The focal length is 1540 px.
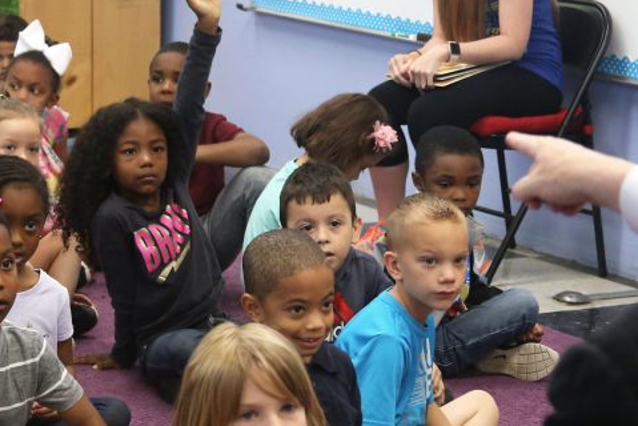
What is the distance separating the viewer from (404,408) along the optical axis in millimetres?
2659

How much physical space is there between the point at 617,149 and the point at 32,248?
2028mm

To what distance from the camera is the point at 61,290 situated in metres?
3.07

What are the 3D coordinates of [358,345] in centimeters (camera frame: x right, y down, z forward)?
(7, 22, 261)

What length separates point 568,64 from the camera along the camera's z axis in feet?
15.1

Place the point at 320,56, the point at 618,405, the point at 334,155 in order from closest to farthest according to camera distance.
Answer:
the point at 618,405 → the point at 334,155 → the point at 320,56

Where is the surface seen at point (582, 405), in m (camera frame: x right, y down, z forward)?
(0.19, 0.14, 1.14)

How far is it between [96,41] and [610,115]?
8.33 feet

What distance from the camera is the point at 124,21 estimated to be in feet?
21.0

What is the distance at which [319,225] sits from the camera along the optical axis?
318 cm

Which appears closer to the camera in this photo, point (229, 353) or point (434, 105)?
point (229, 353)

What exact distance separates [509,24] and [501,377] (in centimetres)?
117

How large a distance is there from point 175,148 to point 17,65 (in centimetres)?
116

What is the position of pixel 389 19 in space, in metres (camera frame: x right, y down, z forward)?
(0.24, -0.65, 5.26)

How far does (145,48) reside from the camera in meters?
6.46

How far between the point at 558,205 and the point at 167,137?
5.84 ft

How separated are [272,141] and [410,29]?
1.00 meters

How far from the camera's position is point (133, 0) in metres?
6.41

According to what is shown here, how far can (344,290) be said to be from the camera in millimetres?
3243

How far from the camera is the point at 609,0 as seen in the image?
14.8 ft

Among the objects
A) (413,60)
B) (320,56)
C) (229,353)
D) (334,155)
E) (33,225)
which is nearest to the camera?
(229,353)

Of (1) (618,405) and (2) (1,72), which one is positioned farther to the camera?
(2) (1,72)

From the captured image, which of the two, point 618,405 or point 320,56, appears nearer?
point 618,405
